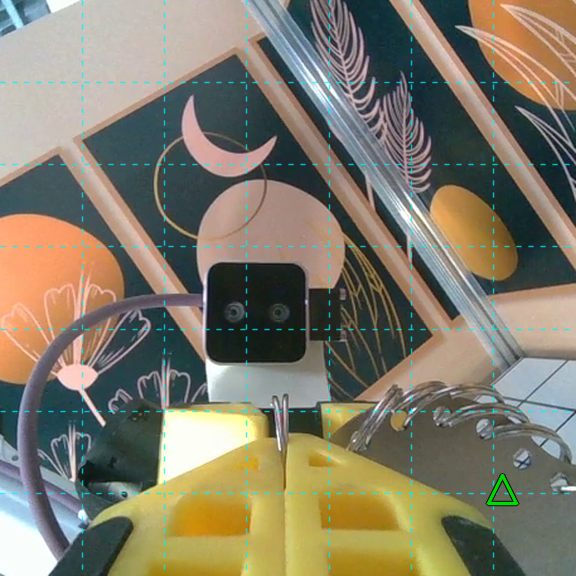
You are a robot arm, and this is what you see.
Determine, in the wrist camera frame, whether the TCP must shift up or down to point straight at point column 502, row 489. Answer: down
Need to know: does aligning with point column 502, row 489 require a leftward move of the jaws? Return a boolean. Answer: false
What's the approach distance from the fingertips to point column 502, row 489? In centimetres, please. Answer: approx. 1.9 centimeters
